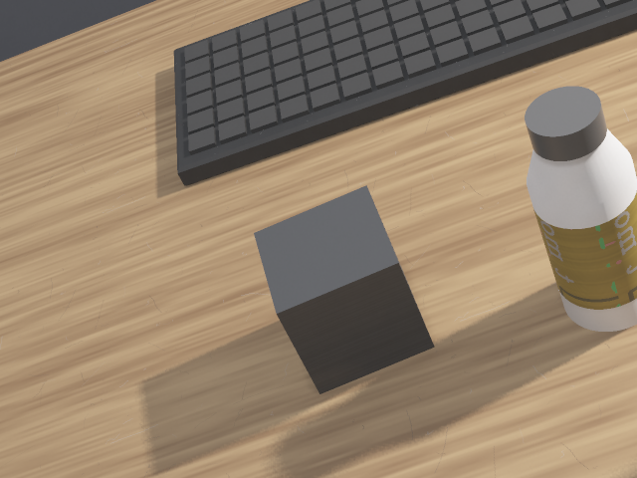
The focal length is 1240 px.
Prompt: Measure the width of the block at (341, 291) from the image. Measure in inches.
Response: It measures about 2.3 inches.

Prompt: Along the viewing direction, how far away is the bottle at (584, 207), in inches?
Response: Looks like 19.4 inches.

